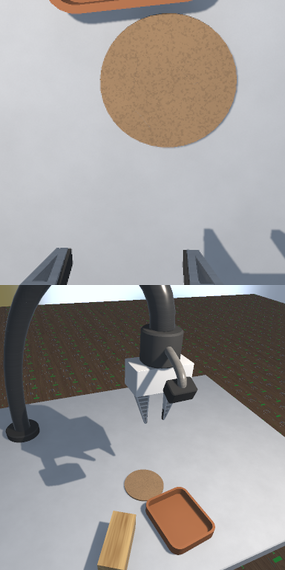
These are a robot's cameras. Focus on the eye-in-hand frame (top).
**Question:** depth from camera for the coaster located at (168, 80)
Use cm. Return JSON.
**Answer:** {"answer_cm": 29.4}

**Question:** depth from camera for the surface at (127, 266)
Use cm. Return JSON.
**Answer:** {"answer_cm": 36.1}

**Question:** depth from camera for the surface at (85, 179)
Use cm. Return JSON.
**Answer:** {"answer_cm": 33.0}

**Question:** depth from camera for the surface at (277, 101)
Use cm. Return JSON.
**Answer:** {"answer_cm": 30.2}

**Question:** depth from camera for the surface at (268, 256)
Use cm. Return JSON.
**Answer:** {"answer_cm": 35.3}

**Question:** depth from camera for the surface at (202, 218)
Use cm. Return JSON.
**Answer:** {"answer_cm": 34.1}

